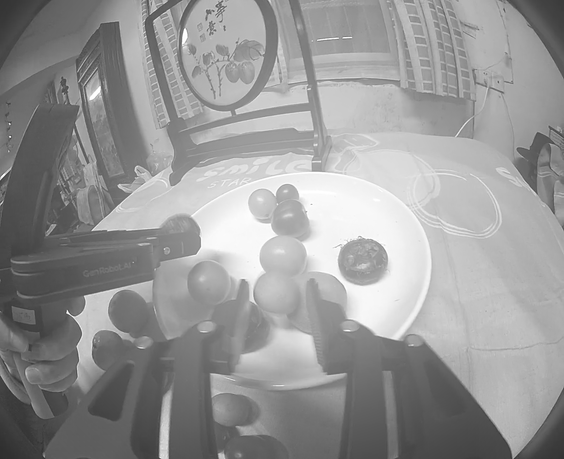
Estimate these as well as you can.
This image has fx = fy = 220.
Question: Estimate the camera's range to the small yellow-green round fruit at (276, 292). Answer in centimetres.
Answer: Depth: 12.1 cm.

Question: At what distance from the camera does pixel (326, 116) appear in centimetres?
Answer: Somewhere near 89.7 cm.

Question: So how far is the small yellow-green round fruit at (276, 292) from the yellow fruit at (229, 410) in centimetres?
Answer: approx 8.2 cm

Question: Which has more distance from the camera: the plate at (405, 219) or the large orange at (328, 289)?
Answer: The plate, by depth.

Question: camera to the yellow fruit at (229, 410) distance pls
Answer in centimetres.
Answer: Roughly 9.5 cm from the viewpoint.

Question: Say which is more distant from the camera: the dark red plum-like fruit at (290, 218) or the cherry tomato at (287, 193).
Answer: The cherry tomato, by depth.

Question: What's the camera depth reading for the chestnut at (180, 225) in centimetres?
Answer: The chestnut at (180, 225) sits about 16.5 cm away.

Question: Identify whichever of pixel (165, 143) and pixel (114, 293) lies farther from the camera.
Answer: Pixel (165, 143) sits farther back.

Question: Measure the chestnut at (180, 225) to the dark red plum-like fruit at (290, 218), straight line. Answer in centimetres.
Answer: Approximately 10.1 cm.

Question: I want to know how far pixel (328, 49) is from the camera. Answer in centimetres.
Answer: I'd say 70.5 cm.

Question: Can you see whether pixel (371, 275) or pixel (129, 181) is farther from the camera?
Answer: Pixel (129, 181) is the farther one.

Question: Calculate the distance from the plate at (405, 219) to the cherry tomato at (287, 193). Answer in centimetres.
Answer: It comes to 13.7 cm.

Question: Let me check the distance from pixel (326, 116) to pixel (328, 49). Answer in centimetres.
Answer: Straight line: 34.0 cm.

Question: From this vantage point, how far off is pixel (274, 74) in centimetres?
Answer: Its depth is about 78.9 cm.

